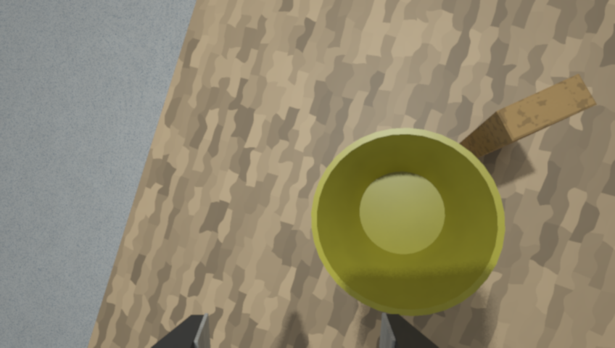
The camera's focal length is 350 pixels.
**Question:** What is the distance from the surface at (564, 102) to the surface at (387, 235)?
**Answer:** ~5.4 inches

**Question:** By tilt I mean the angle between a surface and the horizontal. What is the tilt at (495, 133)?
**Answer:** ~90°

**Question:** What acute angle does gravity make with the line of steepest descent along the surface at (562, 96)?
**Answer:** ~90°

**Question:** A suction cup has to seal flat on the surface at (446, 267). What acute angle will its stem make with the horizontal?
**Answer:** ~10°

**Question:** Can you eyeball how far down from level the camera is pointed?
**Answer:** ~75°

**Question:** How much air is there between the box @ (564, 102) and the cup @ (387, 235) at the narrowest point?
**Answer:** ~0.4 inches

